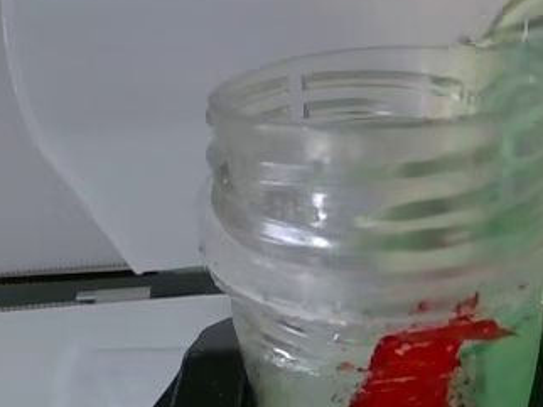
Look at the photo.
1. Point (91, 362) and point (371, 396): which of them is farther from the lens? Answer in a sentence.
Comparing how far point (91, 362) and point (371, 396) are from the camera, the farther is point (91, 362).
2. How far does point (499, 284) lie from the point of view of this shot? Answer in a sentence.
The range from the camera to point (499, 284) is 61mm.
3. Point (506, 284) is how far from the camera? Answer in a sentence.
The depth of point (506, 284) is 61mm.
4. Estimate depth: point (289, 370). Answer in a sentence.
The range from the camera to point (289, 370) is 64mm.
